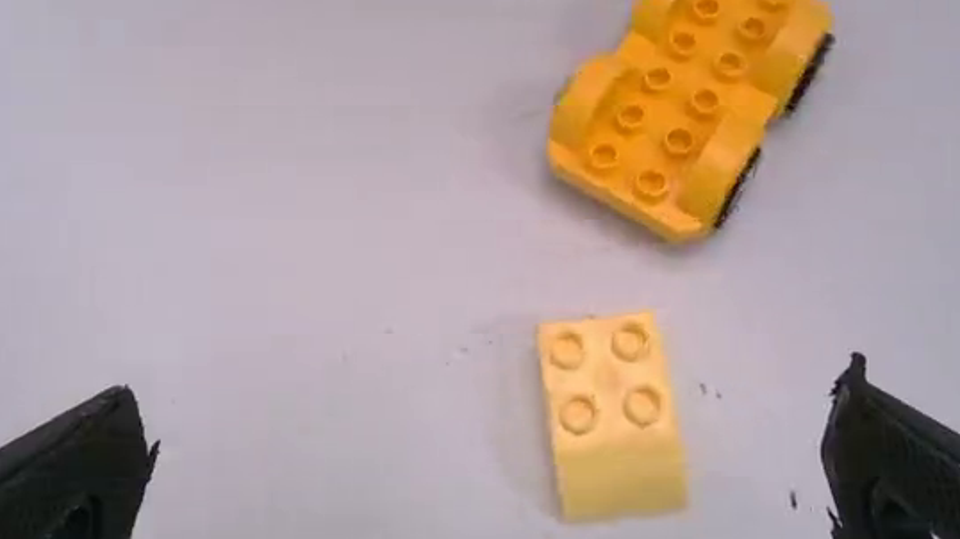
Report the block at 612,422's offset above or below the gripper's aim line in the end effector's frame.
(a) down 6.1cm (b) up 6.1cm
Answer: a
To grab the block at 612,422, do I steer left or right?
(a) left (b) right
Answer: b
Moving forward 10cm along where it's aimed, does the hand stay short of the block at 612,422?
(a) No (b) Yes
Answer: a
